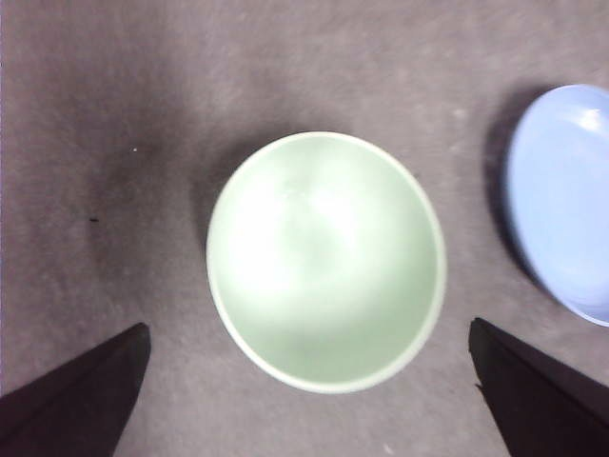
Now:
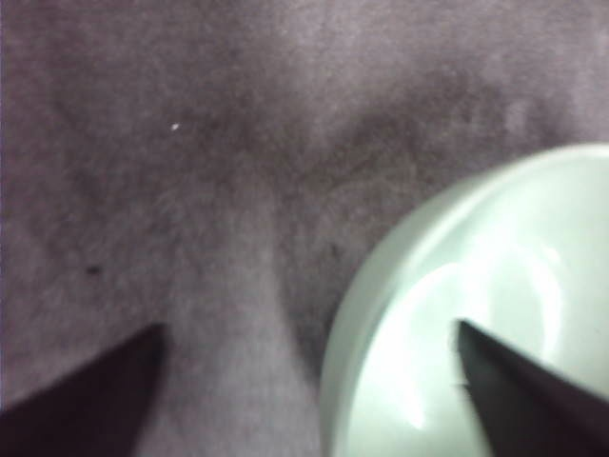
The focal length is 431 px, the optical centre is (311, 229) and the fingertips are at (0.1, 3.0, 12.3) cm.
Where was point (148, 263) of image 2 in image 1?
[123, 216]
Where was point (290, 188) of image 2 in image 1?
[198, 178]
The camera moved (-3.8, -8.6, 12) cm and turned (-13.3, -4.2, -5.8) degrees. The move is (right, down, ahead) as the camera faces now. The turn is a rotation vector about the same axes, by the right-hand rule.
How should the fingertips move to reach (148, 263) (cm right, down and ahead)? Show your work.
Match in image 1: (123, 216)
Lens distortion: small
With the camera's turn undone = (123, 216) rotated by (13.3, 4.2, 5.8) degrees = (160, 97)
Shift in y = 97 - 263 = -166 px
Pixels from centre = 97 - 229 = -132 px
Depth = (focal length · move down - pixels from centre · move ahead) / shift = (431 · (-8.6) - (-132) · 12) / (-166) = (-3706.6 - (-1584)) / (-166) = -2122.6 / (-166) = 12.8 cm
Right of the camera = (x - centre x) · depth / focal length = (148 - 311) · 12.8 / 431 = -4.8 cm
Down from the camera = (y - centre y) · depth / focal length = (263 - 229) · 12.8 / 431 = 1.0 cm
From the fingertips = (right, down, depth) - fingertips = (-4.8, 1.0, 12.8) - (0.1, 3.0, 12.3) = (-4.9, -2.0, 0.5) cm
If I closed now, would that point be between the fingertips? maybe
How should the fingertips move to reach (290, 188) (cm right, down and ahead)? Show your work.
Match in image 1: (198, 178)
Lens distortion: small
With the camera's turn undone = (198, 178) rotated by (13.3, 4.2, 5.8) degrees = (237, 63)
Shift in y = 63 - 188 = -125 px
Pixels from centre = 63 - 229 = -166 px
Depth = (focal length · move down - pixels from centre · move ahead) / shift = (431 · (-8.6) - (-166) · 12) / (-125) = (-3706.6 - (-1992)) / (-125) = -1714.6 / (-125) = 13.7 cm
Right of the camera = (x - centre x) · depth / focal length = (290 - 311) · 13.7 / 431 = -0.7 cm
Down from the camera = (y - centre y) · depth / focal length = (188 - 229) · 13.7 / 431 = -1.3 cm
From the fingertips = (right, down, depth) - fingertips = (-0.7, -1.3, 13.7) - (0.1, 3.0, 12.3) = (-0.8, -4.3, 1.4) cm
If I closed now, would that point be between the fingertips? no
